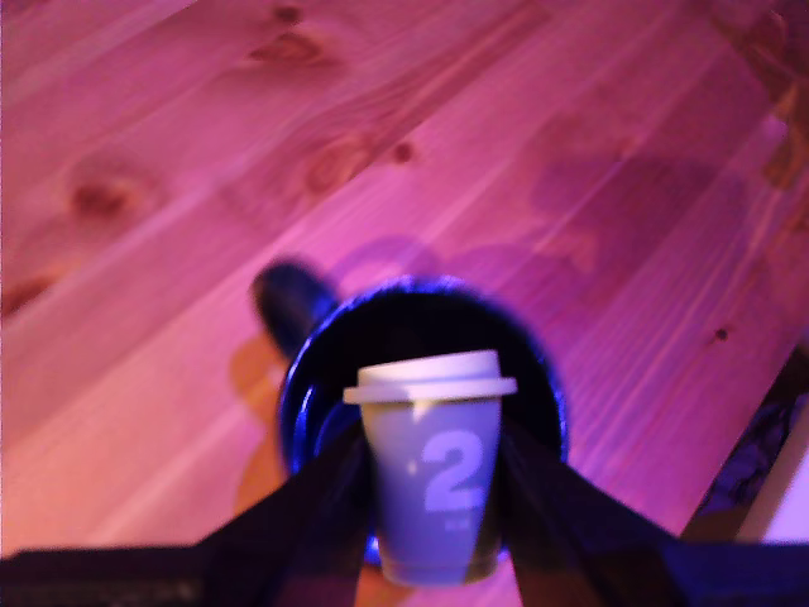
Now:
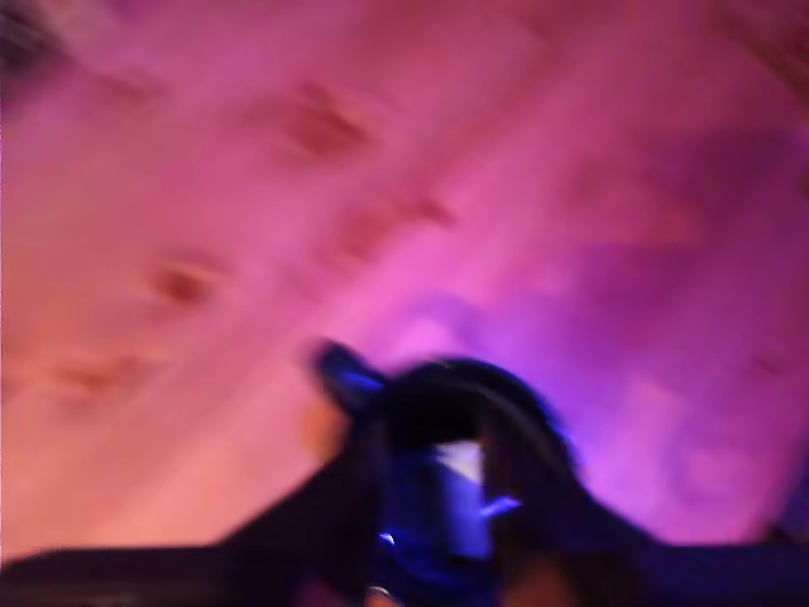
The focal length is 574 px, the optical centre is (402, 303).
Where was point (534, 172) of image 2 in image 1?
[508, 127]
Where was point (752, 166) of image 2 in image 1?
[719, 145]
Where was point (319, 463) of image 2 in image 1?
[262, 415]
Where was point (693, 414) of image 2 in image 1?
[655, 383]
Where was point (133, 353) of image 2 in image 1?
[44, 279]
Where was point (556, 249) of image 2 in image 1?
[528, 208]
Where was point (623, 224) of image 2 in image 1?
[595, 189]
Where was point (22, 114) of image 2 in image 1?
out of view
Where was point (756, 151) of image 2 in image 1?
[723, 131]
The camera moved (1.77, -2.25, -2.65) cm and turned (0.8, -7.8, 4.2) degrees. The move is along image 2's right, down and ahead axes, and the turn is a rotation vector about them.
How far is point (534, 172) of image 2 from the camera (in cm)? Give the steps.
In image 1: (508, 127)
Lens distortion: small
With the camera's turn undone = (508, 127) rotated by (-0.8, 7.8, -4.2) degrees = (577, 120)
Shift in y = 120 − 172 = -52 px
Pixels from centre = 120 − 303 = -183 px
Depth = (focal length × move down − pixels from centre × move ahead) ÷ shift = (574 × (-2.25) − (-183) × (-2.65)) ÷ (-52) = (-1291.5 − 484.95) ÷ (-52) = -1776.45 ÷ (-52) = 34.2 cm
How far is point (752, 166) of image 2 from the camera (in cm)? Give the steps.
In image 1: (719, 145)
Lens distortion: small
With the camera's turn undone = (719, 145) rotated by (-0.8, 7.8, -4.2) degrees = (814, 112)
Shift in x = 814 − 752 = 62 px
Pixels from centre = 814 − 402 = 412 px
Depth = (focal length × move right − pixels from centre × move ahead) ÷ shift = (574 × 1.77 − 412 × (-2.65)) ÷ 62 = (1015.98 − (-1091.8)) ÷ 62 = 2107.78 ÷ 62 = 34.0 cm
